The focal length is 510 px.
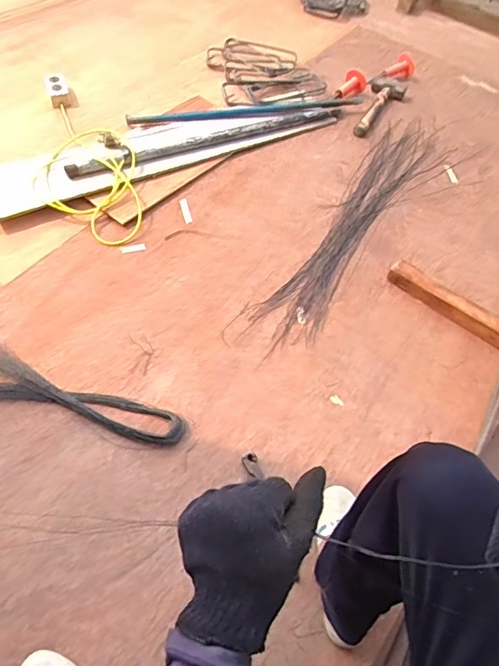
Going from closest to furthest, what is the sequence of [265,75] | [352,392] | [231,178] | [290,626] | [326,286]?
[290,626] → [352,392] → [326,286] → [231,178] → [265,75]

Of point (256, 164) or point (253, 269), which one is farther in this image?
point (256, 164)

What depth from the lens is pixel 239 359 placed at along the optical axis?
1096 millimetres

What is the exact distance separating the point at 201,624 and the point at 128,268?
37.77 inches

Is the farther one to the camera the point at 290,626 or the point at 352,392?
the point at 352,392

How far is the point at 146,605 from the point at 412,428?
604 millimetres

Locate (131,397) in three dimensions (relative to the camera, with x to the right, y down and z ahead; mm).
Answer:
(-236, 129, 1002)

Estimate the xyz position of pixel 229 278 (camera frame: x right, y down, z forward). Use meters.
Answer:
(-0.049, -0.130, 1.208)

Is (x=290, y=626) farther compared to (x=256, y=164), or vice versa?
(x=256, y=164)

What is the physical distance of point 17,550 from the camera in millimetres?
830

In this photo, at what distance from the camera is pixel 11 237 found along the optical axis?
1223 millimetres

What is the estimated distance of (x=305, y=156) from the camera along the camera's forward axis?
1.560 m

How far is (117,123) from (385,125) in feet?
2.824

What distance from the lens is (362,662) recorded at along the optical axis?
811mm

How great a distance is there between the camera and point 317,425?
3.351ft

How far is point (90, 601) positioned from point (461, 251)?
1.189 m

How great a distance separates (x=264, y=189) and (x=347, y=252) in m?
0.312

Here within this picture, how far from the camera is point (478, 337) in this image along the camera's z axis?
1197 mm

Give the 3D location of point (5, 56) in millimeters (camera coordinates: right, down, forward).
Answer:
(-857, -969, 1750)

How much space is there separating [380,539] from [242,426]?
1.595 feet

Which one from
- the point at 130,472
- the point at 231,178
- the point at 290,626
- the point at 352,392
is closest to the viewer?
the point at 290,626

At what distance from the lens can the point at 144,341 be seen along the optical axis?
1088 mm

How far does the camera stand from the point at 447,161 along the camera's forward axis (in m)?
1.597
